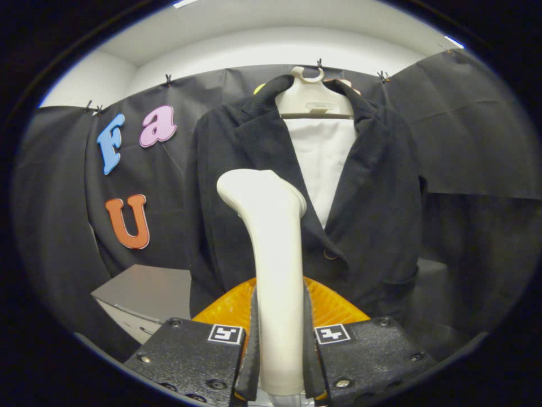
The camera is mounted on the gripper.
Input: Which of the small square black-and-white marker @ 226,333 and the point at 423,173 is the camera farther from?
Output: The point at 423,173
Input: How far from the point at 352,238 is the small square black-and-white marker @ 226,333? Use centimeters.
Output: Around 22.5 centimeters
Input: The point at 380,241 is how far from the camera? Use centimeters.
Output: Around 23.5 centimeters
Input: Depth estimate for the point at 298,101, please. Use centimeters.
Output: Around 26.6 centimeters
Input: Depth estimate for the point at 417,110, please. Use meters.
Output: Around 0.504 meters
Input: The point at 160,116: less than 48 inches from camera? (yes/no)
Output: Yes
